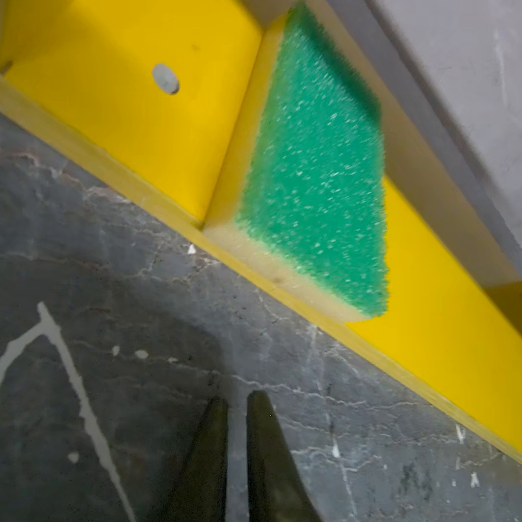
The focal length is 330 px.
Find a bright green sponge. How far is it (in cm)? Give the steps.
Location: (320, 169)
Edge pixels: (294, 6), (300, 298)
Apparent size = √((300 - 294)² + (298 - 6)²) = 292 px
True size ≈ 11.3 cm
Distance = focal length · true size / apparent size = 330 · 11.3 / 292 = 12.8 cm
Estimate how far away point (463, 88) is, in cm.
39.9
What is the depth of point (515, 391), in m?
0.261
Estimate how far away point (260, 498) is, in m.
0.064
